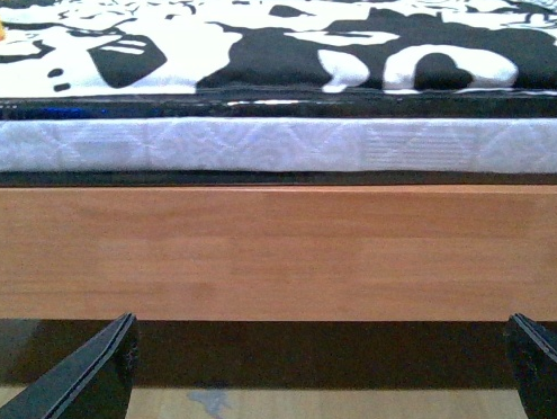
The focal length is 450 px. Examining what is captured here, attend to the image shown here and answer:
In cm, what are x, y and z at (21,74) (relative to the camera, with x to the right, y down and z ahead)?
(-23.7, -12.4, 41.9)

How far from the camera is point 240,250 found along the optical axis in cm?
44.8

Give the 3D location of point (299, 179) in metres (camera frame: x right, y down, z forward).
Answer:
(0.021, -0.028, 0.434)

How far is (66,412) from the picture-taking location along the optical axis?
0.230ft

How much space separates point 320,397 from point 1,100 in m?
0.579

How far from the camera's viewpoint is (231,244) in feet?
1.460

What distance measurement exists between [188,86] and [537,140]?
12.82 inches

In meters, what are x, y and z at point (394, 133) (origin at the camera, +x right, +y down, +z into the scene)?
(0.106, -0.069, 0.412)

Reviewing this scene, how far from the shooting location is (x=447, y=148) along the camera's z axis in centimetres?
41.9

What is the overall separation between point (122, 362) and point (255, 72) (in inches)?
14.24

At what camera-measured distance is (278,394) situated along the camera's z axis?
2.287ft

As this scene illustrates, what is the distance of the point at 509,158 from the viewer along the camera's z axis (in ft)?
1.386

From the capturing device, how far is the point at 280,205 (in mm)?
424

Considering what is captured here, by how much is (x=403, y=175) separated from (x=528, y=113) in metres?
0.122

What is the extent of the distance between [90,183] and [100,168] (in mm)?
17

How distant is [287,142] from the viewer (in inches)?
16.39

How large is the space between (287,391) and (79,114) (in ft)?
1.687

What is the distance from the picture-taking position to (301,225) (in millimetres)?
435
